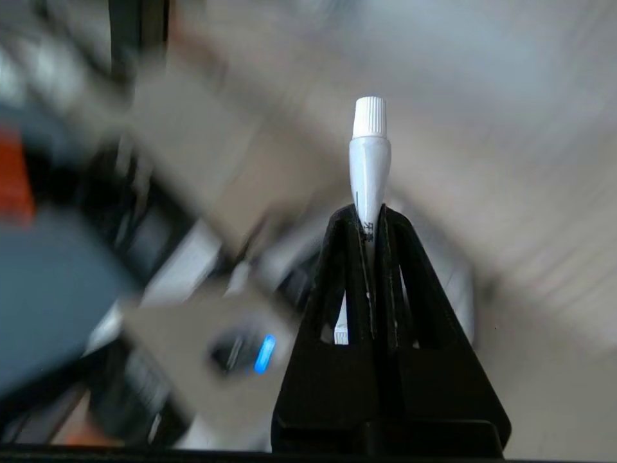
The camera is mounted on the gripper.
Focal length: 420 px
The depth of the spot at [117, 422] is 11.8 inches.
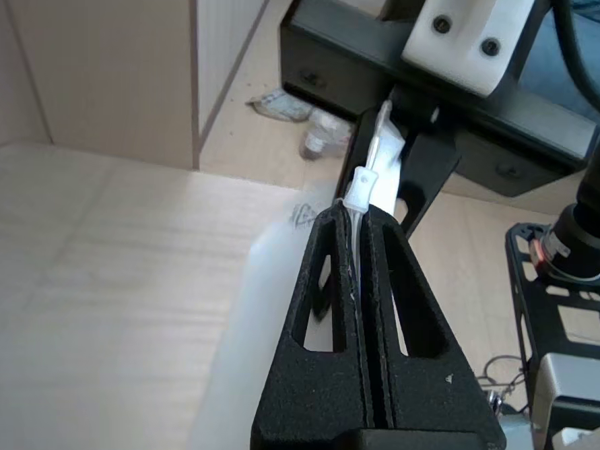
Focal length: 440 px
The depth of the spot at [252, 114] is 66.1 inches.
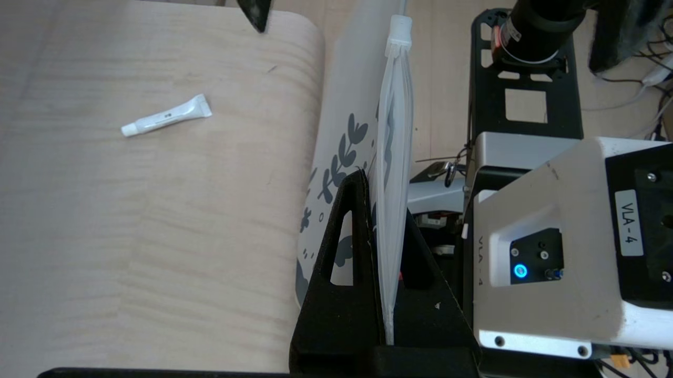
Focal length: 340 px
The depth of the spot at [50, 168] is 11.1 inches.
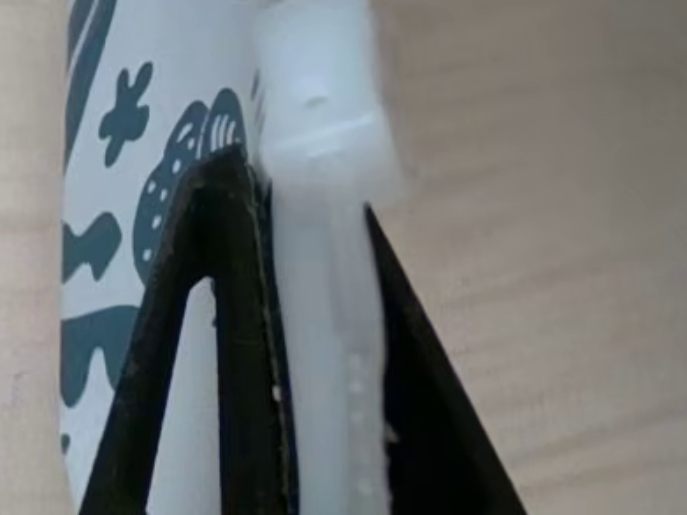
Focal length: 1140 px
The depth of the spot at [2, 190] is 9.7 inches.
